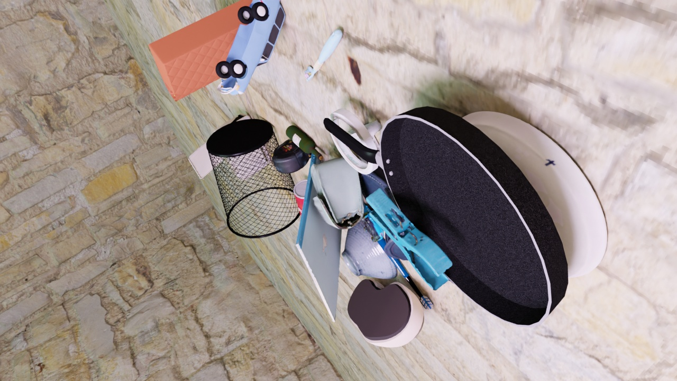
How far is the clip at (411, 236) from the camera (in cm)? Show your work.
Edges: (369, 194), (446, 281)
Actual span across the line of sight ≈ 12.5 cm
Span in pixels = √((446 - 369)² + (281 - 194)²) = 116 px
Focal length ≈ 490 px
Depth = focal length × actual span / span in pixels = 490 × 12.5 / 116 = 52.8 cm
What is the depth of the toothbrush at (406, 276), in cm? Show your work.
Edges: (382, 238), (432, 307)
Actual span across the line of sight ≈ 14.5 cm
Span in pixels = √((432 - 382)² + (307 - 238)²) = 85 px
Depth = focal length × actual span / span in pixels = 490 × 14.5 / 85 = 83.6 cm
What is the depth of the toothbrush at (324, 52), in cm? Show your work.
Edges: (342, 28), (306, 79)
Actual span across the line of sight ≈ 8.2 cm
Span in pixels = √((342 - 306)² + (79 - 28)²) = 62 px
Depth = focal length × actual span / span in pixels = 490 × 8.2 / 62 = 64.8 cm
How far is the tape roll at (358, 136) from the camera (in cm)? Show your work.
Edges: (332, 113), (374, 170)
Actual span across the line of sight ≈ 9.4 cm
Span in pixels = √((374 - 332)² + (170 - 113)²) = 71 px
Depth = focal length × actual span / span in pixels = 490 × 9.4 / 71 = 64.9 cm
